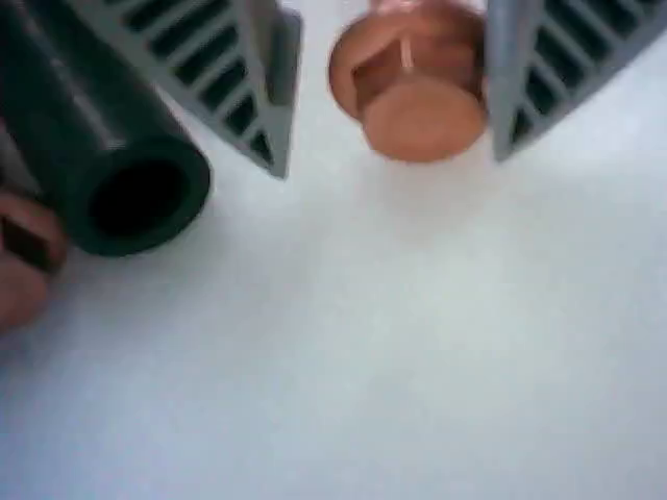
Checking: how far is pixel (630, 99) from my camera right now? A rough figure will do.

Approximately 12 cm

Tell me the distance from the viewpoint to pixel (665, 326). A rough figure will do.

Approximately 15 cm

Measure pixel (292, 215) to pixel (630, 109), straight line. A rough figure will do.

Approximately 9 cm

